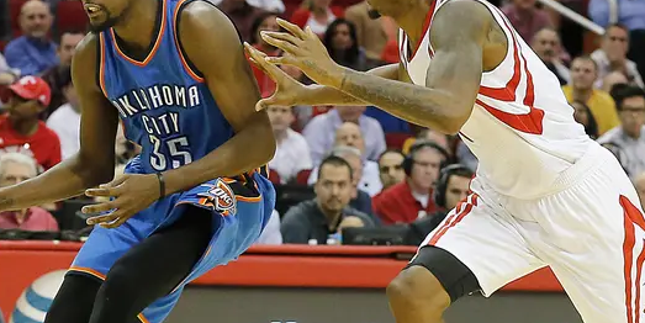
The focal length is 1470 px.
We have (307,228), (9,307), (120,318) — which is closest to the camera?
(120,318)

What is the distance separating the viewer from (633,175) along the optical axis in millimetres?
10318

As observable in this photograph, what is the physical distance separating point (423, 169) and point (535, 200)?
4374mm

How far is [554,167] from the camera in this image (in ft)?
16.0

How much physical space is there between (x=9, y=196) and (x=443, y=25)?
1.65m

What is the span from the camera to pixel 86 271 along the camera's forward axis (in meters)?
4.98

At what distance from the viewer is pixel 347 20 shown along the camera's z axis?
11512 millimetres

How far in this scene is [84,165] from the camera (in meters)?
5.27

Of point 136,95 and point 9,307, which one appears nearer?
point 136,95

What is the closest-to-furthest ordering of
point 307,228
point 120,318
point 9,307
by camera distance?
point 120,318, point 9,307, point 307,228

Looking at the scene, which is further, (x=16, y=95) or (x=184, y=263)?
(x=16, y=95)

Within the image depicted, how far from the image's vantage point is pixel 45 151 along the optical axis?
9.38 m

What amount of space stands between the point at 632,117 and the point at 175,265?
253 inches

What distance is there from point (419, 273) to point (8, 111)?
522cm

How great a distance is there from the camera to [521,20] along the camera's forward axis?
1254 cm

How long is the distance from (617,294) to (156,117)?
1.66 metres

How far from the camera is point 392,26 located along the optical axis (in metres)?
12.3

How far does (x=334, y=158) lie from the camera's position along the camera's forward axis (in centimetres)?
869

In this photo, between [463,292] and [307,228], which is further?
[307,228]

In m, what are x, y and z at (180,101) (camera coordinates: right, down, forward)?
(-0.48, -0.20, 4.98)

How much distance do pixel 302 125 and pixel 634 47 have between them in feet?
11.7

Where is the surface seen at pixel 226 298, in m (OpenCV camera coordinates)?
(-0.45, 0.64, 6.91)

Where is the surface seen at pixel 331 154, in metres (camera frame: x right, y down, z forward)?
(0.05, -0.04, 9.03)
